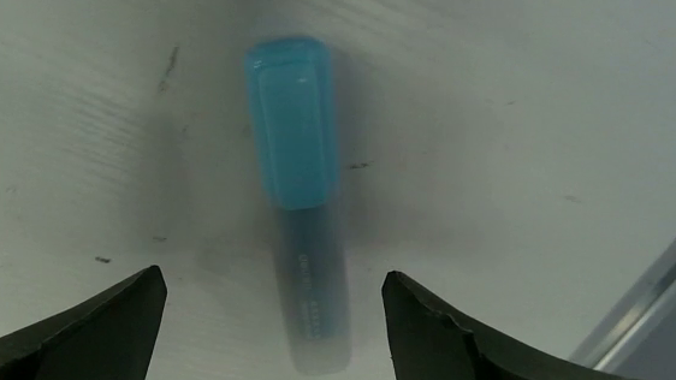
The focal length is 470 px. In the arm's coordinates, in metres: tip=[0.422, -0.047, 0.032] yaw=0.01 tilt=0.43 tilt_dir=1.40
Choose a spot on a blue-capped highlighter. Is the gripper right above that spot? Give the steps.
Blue-capped highlighter: pixel (298, 209)
Going straight down, the gripper lands at: (270, 253)
Gap right in the picture ≈ 0.008 m
Gap up in the picture ≈ 0.024 m
Picture right, in the arm's axes = (cos(yaw), sin(yaw)) = (cos(0.01), sin(0.01)) = (1.000, 0.010)
Picture up, in the arm's axes = (-sin(yaw), cos(yaw)) = (-0.010, 1.000)
Move = gap right × picture right + gap up × picture up = 0.008 × (1.000, 0.010) + 0.024 × (-0.010, 1.000) = (0.008, 0.024) m
New position = tip + move = (0.422, -0.047) + (0.008, 0.024) = (0.430, -0.023) m
Distance to move = √(0.008² + 0.024²) = 0.025 m
Lined up (within 0.02 m)? 0.025 ≥ 0.02, so no
